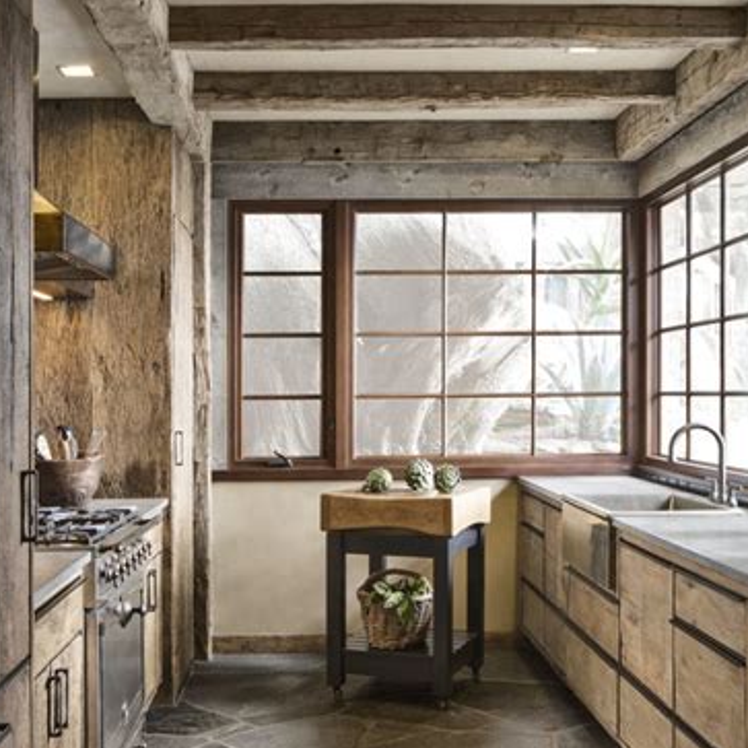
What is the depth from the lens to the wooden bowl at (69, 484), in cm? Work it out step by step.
Opposite edges: (37, 481), (100, 481)
Physical span parallel to the image plane ≈ 22.7 cm
Span in the image = 100 - 37 = 63 px
Focal length ≈ 1030 px
Depth = focal length · physical span / span in the image = 1030 · 22.7 / 63 = 371.1 cm
